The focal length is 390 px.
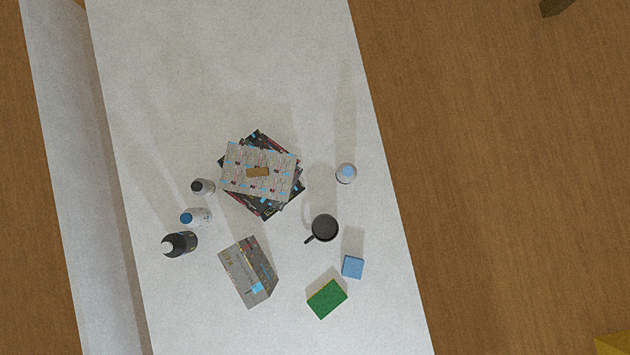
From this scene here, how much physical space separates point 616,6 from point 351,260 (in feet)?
6.075

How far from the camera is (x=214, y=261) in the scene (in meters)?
1.185

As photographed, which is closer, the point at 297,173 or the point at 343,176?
the point at 343,176

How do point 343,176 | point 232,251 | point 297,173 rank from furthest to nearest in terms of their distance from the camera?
1. point 297,173
2. point 343,176
3. point 232,251

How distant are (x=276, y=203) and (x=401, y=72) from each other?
1.038 meters

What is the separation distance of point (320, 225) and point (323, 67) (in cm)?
48.9

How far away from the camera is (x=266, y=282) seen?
1008 millimetres

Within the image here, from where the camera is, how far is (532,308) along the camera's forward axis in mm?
1770

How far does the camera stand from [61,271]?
180.6cm

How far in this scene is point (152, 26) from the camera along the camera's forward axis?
4.069 ft

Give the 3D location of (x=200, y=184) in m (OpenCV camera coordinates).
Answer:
(-0.320, 0.019, 1.090)

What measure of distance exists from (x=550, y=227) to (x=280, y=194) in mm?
1366

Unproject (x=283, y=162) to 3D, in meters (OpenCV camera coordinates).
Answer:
(-0.093, -0.044, 1.134)

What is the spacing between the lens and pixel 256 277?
3.131 ft

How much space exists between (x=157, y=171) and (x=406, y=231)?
111.8 cm

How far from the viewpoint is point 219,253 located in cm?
96.0

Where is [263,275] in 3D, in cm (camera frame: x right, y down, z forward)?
(-13.4, 25.3, 101.9)

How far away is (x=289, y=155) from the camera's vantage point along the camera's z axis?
3.724ft

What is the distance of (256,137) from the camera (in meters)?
1.197

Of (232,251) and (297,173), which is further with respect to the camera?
(297,173)

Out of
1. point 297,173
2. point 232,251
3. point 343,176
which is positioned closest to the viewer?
point 232,251

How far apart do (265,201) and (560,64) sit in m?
1.596

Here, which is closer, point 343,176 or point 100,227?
point 343,176
